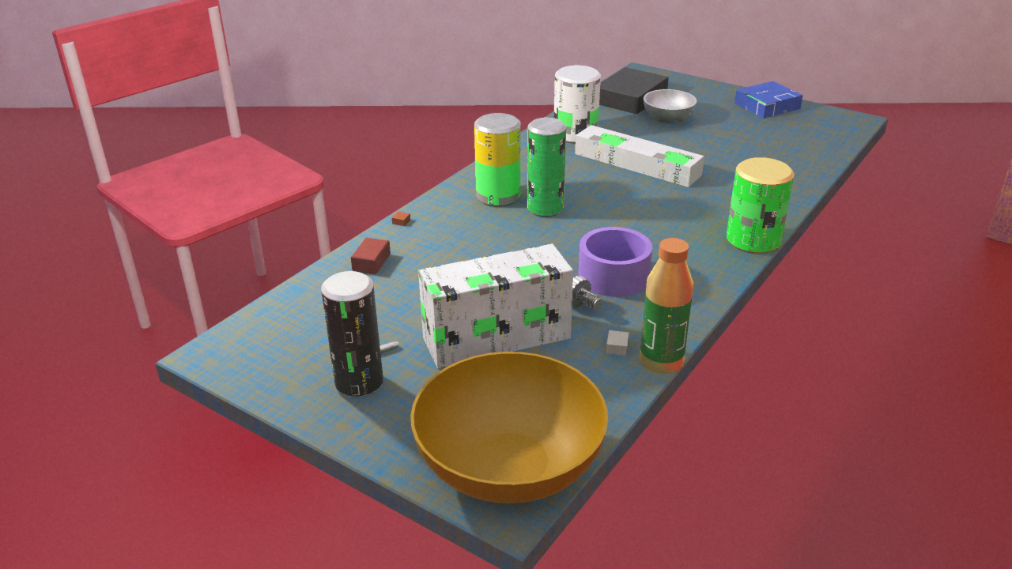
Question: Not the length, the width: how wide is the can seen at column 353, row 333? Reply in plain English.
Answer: The breadth of the can seen at column 353, row 333 is about 51 mm.

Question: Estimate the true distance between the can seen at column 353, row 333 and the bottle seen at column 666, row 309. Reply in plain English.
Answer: The vector from the can seen at column 353, row 333 to the bottle seen at column 666, row 309 has a length of 331 mm.

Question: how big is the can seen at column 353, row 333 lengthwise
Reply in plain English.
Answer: From one end to the other, the can seen at column 353, row 333 is roughly 138 mm.

